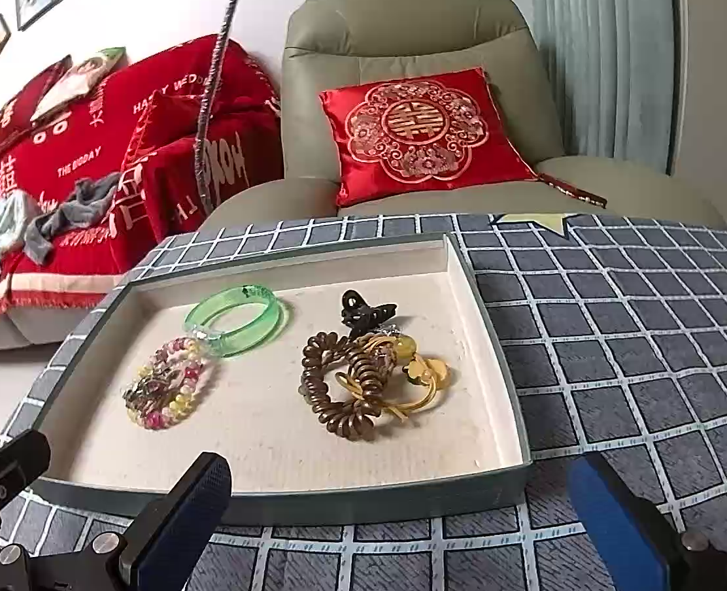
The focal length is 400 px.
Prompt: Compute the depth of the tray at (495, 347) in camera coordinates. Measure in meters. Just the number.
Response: 0.197

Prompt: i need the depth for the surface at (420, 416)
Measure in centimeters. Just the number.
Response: 20.3

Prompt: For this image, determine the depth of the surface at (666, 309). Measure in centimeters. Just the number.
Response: 24.8

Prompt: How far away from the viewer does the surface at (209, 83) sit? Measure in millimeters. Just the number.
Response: 657

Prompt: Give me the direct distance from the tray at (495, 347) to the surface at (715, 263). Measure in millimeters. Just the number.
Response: 310

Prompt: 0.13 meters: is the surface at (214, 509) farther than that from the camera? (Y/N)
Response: N.

